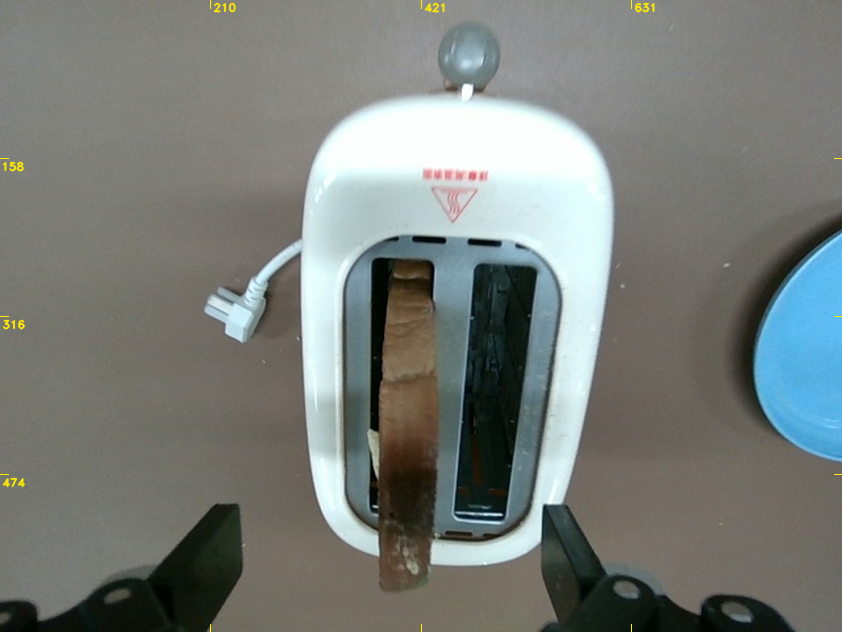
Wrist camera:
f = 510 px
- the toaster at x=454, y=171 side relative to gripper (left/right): right
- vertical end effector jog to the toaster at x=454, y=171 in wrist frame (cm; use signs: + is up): 11.5
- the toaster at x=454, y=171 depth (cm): 18.8
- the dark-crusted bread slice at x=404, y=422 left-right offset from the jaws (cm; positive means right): 0.4
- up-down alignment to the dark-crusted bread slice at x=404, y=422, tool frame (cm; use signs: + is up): 3.1
